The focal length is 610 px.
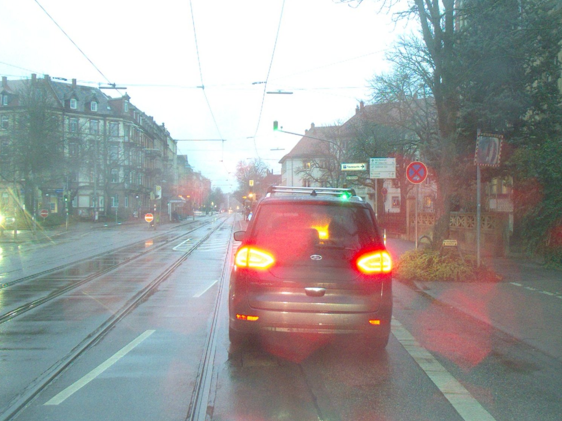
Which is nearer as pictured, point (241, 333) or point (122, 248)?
point (241, 333)

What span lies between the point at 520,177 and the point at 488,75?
16.0 feet

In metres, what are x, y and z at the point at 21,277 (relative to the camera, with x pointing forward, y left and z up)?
(14.16, 5.99, -1.49)

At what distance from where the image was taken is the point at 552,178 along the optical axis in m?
16.1

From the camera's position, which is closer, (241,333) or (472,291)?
(241,333)

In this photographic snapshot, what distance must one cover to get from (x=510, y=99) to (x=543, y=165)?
15.1 ft

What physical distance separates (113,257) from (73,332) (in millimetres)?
39569

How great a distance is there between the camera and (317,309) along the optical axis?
19.9 feet

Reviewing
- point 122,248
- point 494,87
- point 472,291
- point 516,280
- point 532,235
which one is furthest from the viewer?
point 122,248

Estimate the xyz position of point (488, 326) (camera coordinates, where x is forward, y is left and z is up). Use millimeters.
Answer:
(8805, -3046, -1616)

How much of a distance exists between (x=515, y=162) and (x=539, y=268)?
303 centimetres

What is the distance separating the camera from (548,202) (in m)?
16.1

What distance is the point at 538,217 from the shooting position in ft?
54.0

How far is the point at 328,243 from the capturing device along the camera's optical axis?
20.4 ft

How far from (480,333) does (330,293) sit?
3134mm

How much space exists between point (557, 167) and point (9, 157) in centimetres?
5192

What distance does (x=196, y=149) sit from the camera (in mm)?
46965

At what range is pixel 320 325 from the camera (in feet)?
19.7

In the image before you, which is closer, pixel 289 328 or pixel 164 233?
pixel 289 328

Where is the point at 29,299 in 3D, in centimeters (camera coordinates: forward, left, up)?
(1055, 434, -146)

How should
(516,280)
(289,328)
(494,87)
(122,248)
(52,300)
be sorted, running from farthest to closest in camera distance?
(122,248) → (494,87) → (516,280) → (52,300) → (289,328)

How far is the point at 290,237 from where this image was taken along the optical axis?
619 cm

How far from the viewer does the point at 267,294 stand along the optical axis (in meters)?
6.14
